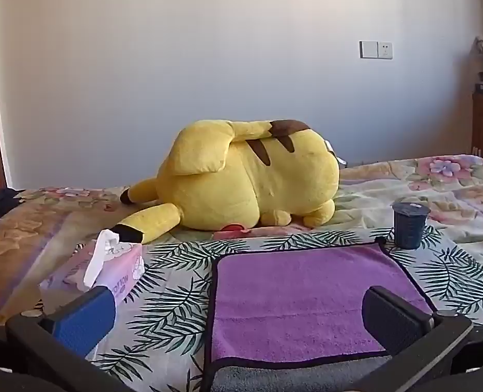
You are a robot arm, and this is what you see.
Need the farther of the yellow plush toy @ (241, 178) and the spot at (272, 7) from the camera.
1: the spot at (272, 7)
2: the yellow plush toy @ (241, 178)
1
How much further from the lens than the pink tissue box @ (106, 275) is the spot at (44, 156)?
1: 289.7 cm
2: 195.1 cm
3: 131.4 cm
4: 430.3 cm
3
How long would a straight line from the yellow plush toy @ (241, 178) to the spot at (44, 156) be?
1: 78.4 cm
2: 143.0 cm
2
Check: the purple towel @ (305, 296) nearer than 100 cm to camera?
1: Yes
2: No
1
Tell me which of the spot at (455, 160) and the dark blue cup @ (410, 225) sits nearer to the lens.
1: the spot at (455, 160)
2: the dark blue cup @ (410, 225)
2
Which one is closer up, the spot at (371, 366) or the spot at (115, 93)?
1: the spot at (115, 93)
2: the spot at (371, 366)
2
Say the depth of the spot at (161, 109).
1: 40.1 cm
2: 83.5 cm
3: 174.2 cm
3
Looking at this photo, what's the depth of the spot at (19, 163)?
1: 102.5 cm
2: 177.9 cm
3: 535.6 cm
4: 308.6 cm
2
